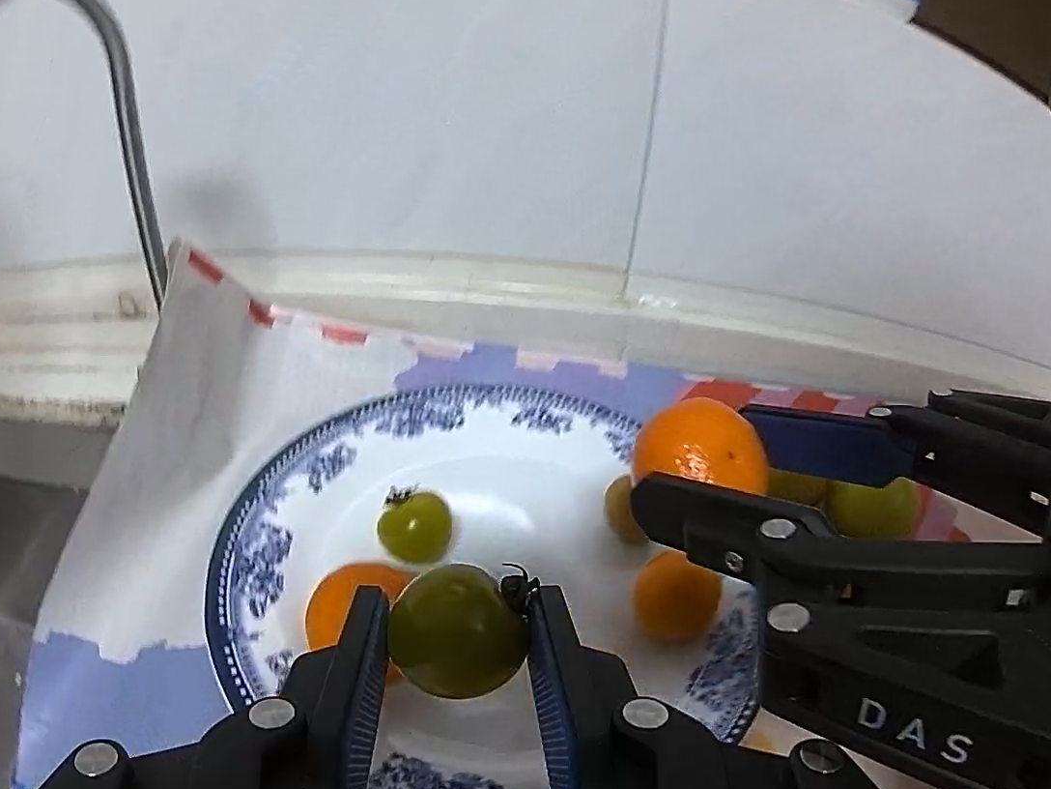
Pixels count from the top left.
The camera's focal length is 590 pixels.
> If you swept your gaze across the photo from one side edge to the other, which edge, right or left, should you start from to reach the larger orange near (696,438) as late as possible?
Left
> In a top-to-bottom list of what's in the photo, would the larger orange near (696,438) be placed after the green tomato near (455,639)?
No
> Suppose the larger orange near (696,438) is to be moved into the green tomato near (455,639)'s column of the photo. Is the needed shift toward the left?
Yes
